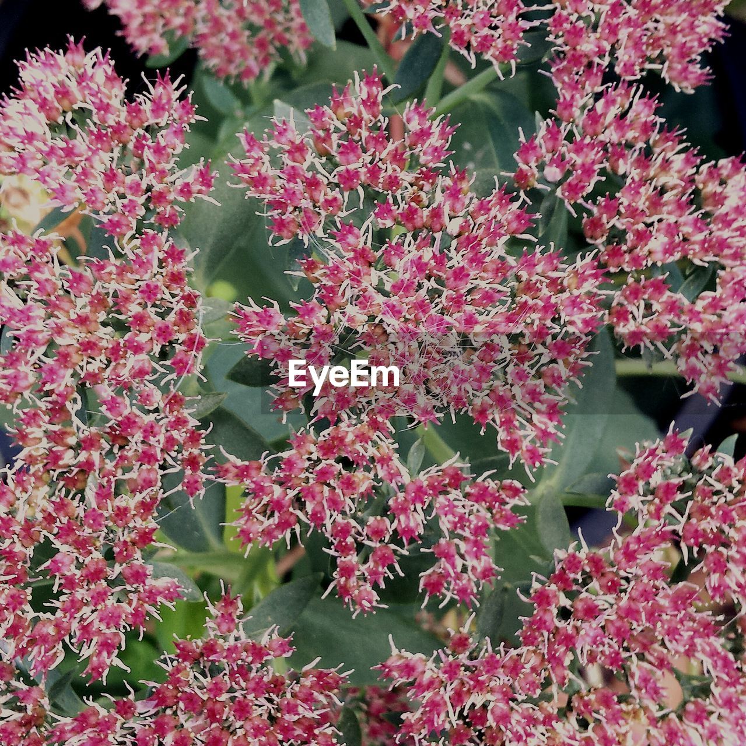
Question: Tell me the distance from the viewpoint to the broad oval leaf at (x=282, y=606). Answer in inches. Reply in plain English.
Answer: The broad oval leaf at (x=282, y=606) appears at a camera distance of 9.2 in.

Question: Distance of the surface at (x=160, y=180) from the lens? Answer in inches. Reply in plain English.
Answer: Along the camera's viewing axis, the surface at (x=160, y=180) is 9.2 in out.

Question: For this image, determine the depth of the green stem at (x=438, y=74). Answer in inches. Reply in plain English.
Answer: The picture puts the green stem at (x=438, y=74) at a depth of 9.8 in.

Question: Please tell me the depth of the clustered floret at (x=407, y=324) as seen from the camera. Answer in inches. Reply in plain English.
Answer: The z-distance from the camera to the clustered floret at (x=407, y=324) is 8.8 in.

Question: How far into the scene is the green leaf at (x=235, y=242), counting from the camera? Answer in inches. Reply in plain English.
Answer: In camera coordinates, the green leaf at (x=235, y=242) has a depth of 9.8 in.

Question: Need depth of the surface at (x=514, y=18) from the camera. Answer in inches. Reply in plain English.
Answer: The depth of the surface at (x=514, y=18) is 9.4 in.

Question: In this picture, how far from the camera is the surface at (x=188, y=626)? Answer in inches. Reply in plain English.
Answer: The scene depth at the surface at (x=188, y=626) is 9.9 in.

